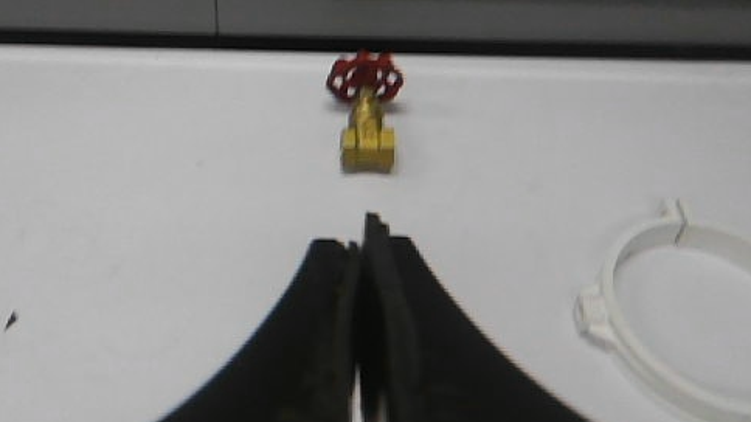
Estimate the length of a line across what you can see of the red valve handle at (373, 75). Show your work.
Physical span ≈ 5.0 cm
Endpoints: (327, 77), (400, 74)
Span in pixels = sqrt((400 - 327)^2 + (77 - 74)^2) = 73 px
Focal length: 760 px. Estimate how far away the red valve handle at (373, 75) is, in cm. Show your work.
Depth = focal length * physical span / span in pixels = 760 * 5.0 / 73 = 52.1 cm
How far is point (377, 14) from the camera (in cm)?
56.4
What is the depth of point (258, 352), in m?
0.085
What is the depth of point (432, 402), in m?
0.073
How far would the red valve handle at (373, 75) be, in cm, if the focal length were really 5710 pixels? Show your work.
Depth = focal length * physical span / span in pixels = 5710 * 5.0 / 73 = 391.1 cm
